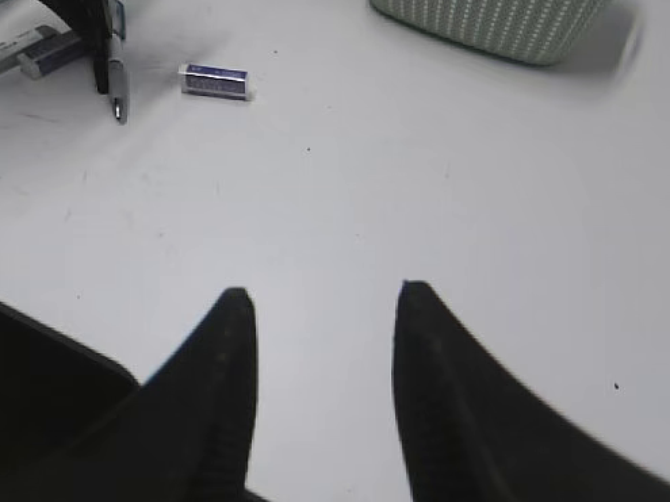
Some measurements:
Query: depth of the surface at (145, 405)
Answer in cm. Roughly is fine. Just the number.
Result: 8
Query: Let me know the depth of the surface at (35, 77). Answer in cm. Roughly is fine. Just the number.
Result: 46
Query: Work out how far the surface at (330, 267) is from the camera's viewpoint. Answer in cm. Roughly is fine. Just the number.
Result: 39
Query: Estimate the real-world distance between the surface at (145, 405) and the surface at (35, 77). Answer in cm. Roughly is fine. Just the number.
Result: 45
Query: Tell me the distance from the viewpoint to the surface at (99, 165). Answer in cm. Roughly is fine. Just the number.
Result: 42
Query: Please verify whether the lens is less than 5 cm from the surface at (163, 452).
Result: Nope.
